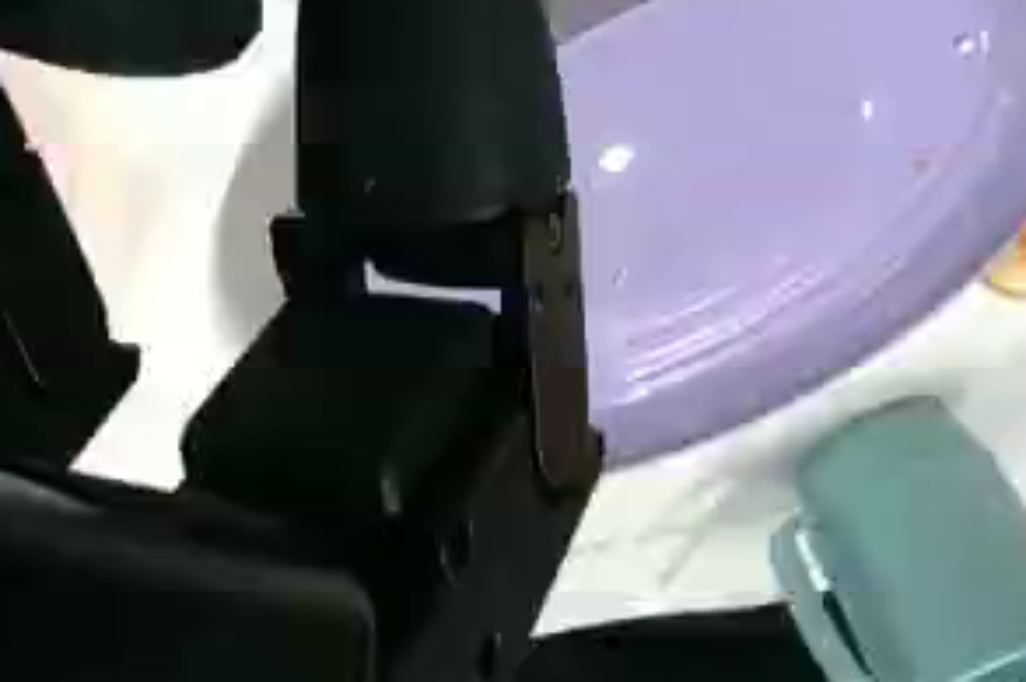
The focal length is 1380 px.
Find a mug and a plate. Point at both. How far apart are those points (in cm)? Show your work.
Mug: pixel (968, 613), depth: about 43.8 cm
Plate: pixel (828, 106), depth: about 31.2 cm
Offset in the image plane: about 17.0 cm
Depth offset = 43.8 - 31.2 = 12.6 cm
Total distance = sqrt(offset in the image plane^2 + depth offset^2) = sqrt(17.0^2 + 12.6^2) = 21.2 cm
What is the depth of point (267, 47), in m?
0.24
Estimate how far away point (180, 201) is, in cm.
26.6
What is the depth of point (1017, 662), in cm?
45.8
